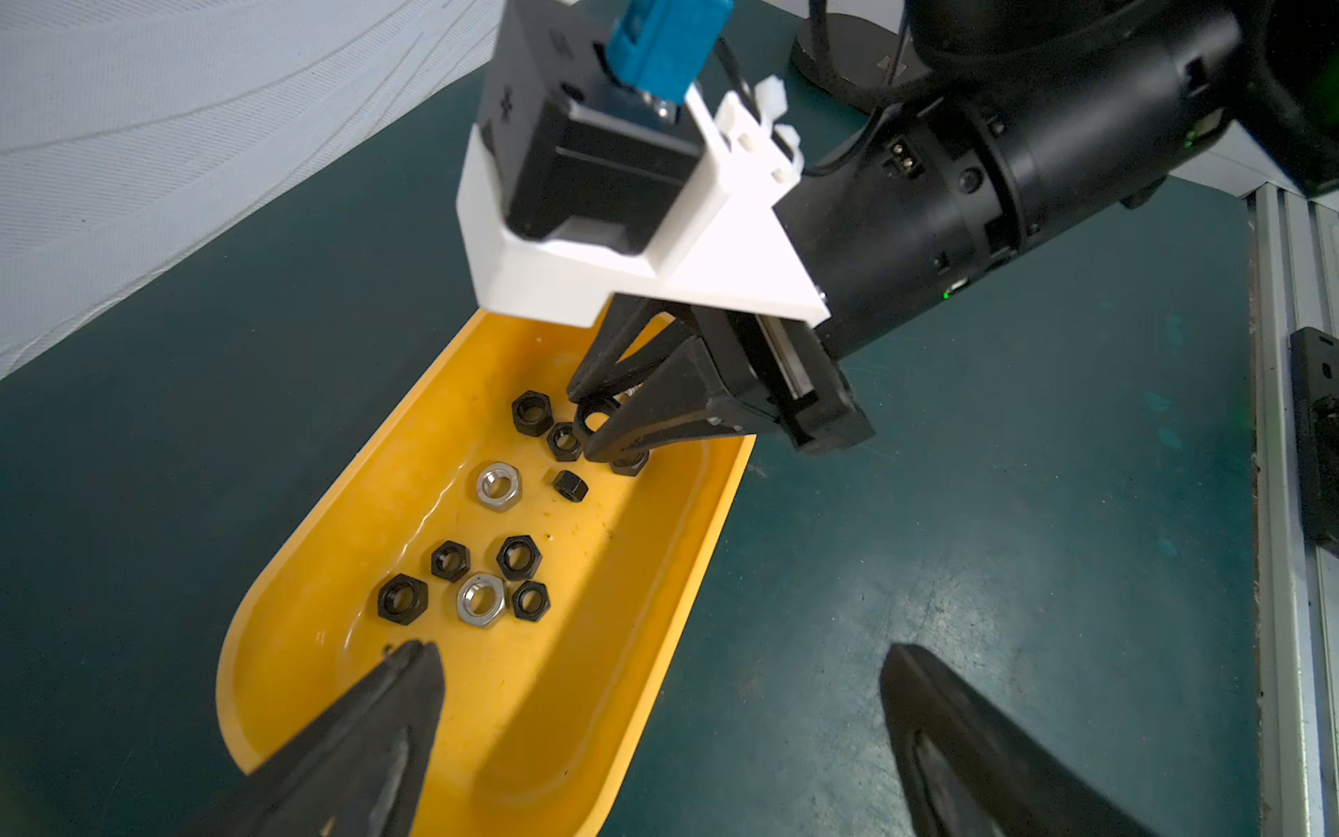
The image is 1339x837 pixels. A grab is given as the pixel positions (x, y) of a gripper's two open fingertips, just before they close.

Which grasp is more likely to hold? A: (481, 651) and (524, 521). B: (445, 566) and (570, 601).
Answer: A

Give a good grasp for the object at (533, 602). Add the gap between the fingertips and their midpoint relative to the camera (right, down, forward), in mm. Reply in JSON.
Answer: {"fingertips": [[460, 648], [549, 526]], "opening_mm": 70, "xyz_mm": [-84, 91, 254]}

